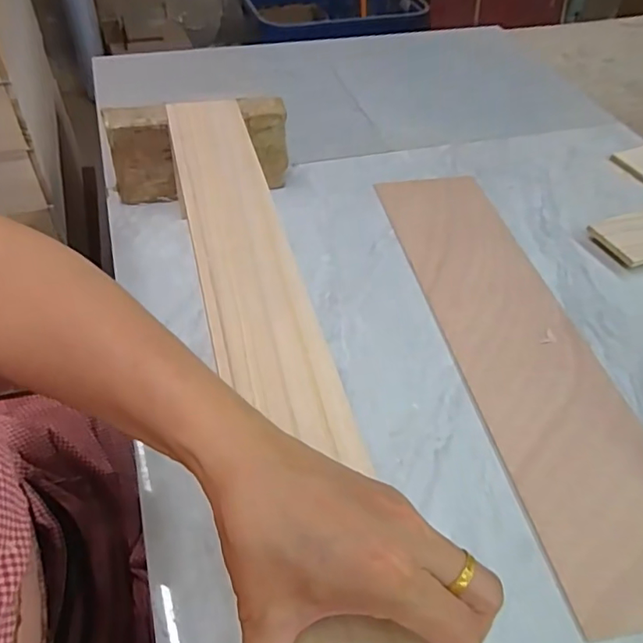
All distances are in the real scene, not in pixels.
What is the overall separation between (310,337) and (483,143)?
1.969 feet

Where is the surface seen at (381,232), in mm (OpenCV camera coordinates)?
(73, -109, 664)

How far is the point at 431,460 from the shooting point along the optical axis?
450 mm

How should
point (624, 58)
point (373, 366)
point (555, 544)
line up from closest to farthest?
point (555, 544), point (373, 366), point (624, 58)

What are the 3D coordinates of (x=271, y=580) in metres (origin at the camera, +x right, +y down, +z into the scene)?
(-0.021, 0.106, 0.211)

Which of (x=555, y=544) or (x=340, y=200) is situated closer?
(x=555, y=544)

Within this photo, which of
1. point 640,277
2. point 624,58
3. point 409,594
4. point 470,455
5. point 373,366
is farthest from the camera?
point 624,58

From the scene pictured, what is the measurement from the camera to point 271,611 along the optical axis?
0.212 metres

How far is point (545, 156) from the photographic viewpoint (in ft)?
2.617

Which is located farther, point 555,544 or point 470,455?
point 470,455

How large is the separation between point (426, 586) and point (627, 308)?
0.495m

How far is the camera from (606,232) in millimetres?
652

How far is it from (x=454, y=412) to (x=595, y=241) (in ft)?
1.082

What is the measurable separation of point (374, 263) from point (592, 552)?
1.172 feet

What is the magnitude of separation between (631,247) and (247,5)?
2.136 m

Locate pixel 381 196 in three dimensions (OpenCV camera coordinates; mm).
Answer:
(80, -165, 722)

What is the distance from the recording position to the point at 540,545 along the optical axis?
40.1 cm

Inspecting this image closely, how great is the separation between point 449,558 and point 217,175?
38.5 centimetres

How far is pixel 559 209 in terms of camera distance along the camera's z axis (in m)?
0.711

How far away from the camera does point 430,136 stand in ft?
2.708

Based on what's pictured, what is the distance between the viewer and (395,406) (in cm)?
48.8

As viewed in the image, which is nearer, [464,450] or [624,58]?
[464,450]

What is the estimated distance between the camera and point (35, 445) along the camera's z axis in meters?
0.477
